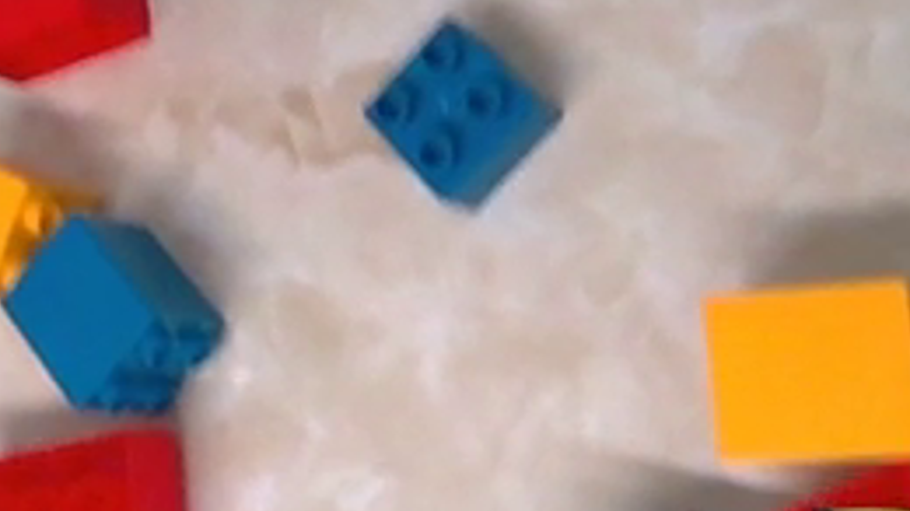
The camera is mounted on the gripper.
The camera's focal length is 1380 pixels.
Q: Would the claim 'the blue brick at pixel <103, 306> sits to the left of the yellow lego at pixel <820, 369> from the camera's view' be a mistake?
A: no
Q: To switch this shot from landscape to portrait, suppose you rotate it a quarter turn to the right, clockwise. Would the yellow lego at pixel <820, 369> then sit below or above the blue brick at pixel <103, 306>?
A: below
